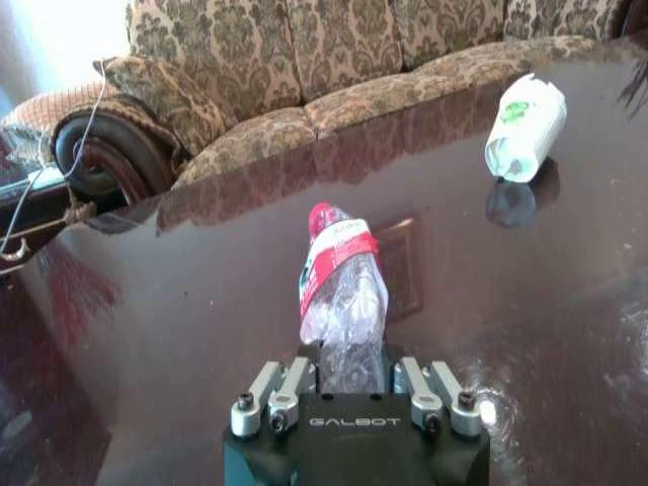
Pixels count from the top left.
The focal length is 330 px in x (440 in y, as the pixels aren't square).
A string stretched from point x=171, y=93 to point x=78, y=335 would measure 1.01 m.
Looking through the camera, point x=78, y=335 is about 0.35 m away.
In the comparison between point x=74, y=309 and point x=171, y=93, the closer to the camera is point x=74, y=309.
